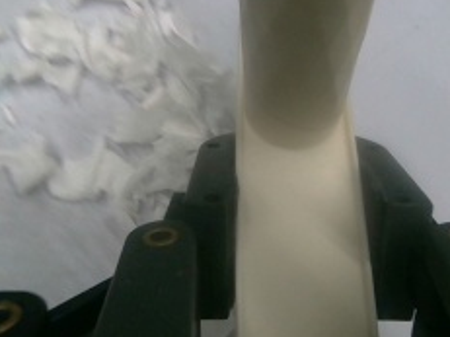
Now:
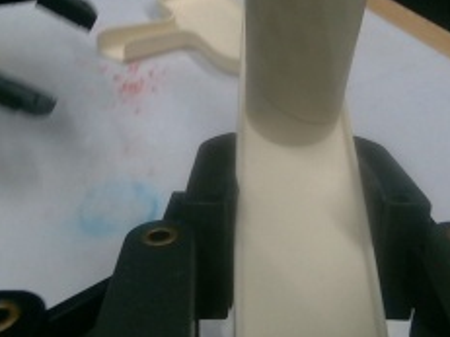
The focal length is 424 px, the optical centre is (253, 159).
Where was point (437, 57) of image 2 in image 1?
out of view
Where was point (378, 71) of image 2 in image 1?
out of view
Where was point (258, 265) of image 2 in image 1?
moved
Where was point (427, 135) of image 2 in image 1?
out of view
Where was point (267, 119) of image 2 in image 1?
moved
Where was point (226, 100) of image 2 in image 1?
out of view
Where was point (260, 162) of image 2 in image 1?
moved
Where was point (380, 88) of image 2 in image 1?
out of view
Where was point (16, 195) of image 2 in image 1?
out of view
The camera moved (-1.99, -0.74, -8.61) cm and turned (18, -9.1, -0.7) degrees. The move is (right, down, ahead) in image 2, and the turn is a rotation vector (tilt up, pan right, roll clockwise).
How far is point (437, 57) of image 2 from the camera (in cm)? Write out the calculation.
Same point in image 1: out of view, so can't triangulate
Depth by eye ≈ 46.1 cm
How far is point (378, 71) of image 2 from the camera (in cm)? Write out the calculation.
Same point in image 1: out of view, so can't triangulate
Depth by eye ≈ 42.7 cm
